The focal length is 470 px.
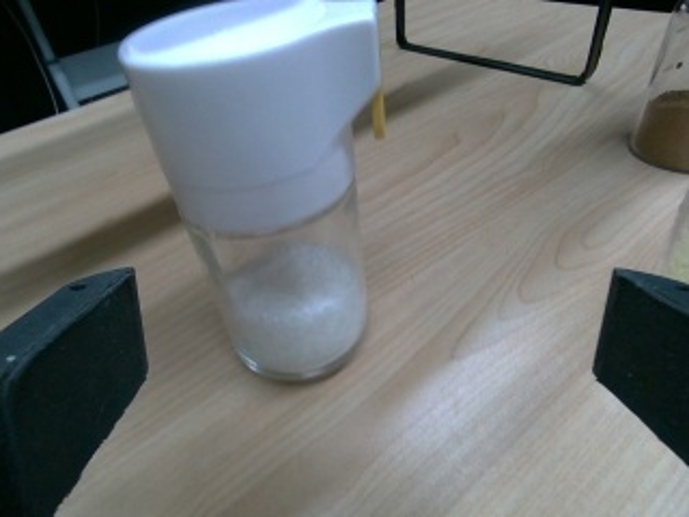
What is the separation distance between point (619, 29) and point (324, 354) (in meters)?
0.466

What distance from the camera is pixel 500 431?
0.168m

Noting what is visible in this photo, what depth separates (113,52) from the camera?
1.563 m

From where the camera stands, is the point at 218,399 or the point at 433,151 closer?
the point at 218,399

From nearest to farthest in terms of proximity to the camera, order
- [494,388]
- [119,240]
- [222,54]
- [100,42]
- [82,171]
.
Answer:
[222,54] < [494,388] < [119,240] < [82,171] < [100,42]

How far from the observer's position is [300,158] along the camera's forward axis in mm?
122

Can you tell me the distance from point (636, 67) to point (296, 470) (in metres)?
0.410

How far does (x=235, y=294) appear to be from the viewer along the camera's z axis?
154 millimetres

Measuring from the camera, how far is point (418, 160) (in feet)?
1.021

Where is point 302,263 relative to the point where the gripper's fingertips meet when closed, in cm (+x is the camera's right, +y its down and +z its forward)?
(-1.8, -0.5, 3.3)

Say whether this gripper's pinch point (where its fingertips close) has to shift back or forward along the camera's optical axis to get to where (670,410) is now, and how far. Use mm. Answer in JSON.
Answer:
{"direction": "back", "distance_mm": 36}

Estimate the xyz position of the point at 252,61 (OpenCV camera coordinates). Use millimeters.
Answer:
(-21, -45, 104)

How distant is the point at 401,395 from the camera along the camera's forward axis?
7.12 inches

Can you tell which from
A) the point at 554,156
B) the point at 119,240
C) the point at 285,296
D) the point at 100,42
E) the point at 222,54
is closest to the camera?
the point at 222,54

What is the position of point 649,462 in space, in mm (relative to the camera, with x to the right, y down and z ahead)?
(99, 67, 157)

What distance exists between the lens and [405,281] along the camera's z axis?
0.228 meters

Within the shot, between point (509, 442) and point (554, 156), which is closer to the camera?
point (509, 442)

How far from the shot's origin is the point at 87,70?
5.096 feet

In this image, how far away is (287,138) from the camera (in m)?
0.117

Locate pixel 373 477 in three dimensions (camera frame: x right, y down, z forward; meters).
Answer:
(0.010, 0.074, 0.158)

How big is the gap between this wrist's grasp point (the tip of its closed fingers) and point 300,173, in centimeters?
3.5

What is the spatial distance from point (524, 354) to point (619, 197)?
12.9 cm

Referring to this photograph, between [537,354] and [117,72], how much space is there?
1.798 meters

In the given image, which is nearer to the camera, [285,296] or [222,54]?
[222,54]

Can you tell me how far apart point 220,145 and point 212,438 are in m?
0.114

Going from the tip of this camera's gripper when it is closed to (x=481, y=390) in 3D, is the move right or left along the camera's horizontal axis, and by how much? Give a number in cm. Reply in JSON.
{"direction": "right", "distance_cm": 4.7}

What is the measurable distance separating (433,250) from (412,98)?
194 millimetres
